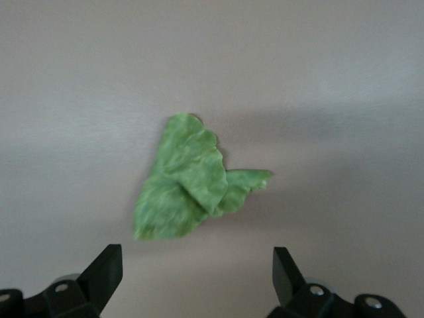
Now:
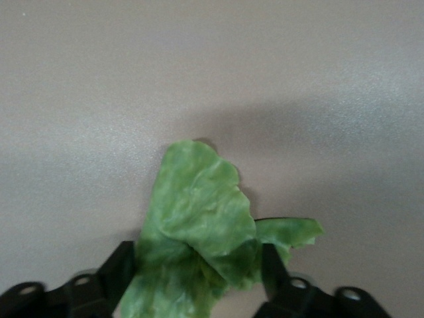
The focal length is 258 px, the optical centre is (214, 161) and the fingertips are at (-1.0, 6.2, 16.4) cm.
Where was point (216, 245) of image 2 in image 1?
[198, 183]
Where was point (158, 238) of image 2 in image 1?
[160, 178]
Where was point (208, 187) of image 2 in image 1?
[195, 145]
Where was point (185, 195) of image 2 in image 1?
[180, 150]
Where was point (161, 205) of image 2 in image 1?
[163, 156]
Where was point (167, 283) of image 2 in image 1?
[163, 208]
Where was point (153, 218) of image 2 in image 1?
[158, 164]
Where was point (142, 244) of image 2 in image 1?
[148, 182]
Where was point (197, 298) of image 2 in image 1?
[183, 219]
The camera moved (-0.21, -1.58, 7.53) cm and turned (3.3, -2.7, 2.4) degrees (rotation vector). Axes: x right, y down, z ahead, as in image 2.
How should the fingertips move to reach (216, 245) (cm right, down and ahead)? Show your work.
Match in image 1: (198, 183)
Lens distortion: small
Without the rotation = (198, 183) rotated by (-3.3, 2.7, -2.4) degrees = (211, 198)
Shift in y = 198 − 245 = -47 px
Pixels from centre = 198 − 161 = 37 px
Depth = (focal length × move down − pixels from centre × move ahead) ÷ shift = (258 × (-1.58) − 37 × 7.53) ÷ (-47) = (-407.64 − 278.61) ÷ (-47) = -686.25 ÷ (-47) = 14.6 cm
Right of the camera = (x − centre x) × depth ÷ focal length = (216 − 214) × 14.6 ÷ 258 = 0.1 cm
Down from the camera = (y − centre y) × depth ÷ focal length = (245 − 161) × 14.6 ÷ 258 = 4.8 cm
Offset = (right, down, depth) − fingertips = (0.1, 4.8, 14.6) − (-1.0, 6.2, 16.4) = (1.1, -1.4, -1.8) cm
Between the fingers? maybe
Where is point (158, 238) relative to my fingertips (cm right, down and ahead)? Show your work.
Match in image 1: (160, 178)
Lens distortion: small
Without the rotation = (160, 178) rotated by (-3.3, 2.7, -2.4) degrees = (173, 195)
Shift in y = 195 − 238 = -43 px
Pixels from centre = 195 − 161 = 34 px
Depth = (focal length × move down − pixels from centre × move ahead) ÷ shift = (258 × (-1.58) − 34 × 7.53) ÷ (-43) = (-407.64 − 256.02) ÷ (-43) = -663.66 ÷ (-43) = 15.4 cm
Right of the camera = (x − centre x) × depth ÷ focal length = (158 − 214) × 15.4 ÷ 258 = -3.3 cm
Down from the camera = (y − centre y) × depth ÷ focal length = (238 − 161) × 15.4 ÷ 258 = 4.6 cm
Offset = (right, down, depth) − fingertips = (-3.3, 4.6, 15.4) − (-1.0, 6.2, 16.4) = (-2.3, -1.6, -1.0) cm
Between the fingers? maybe
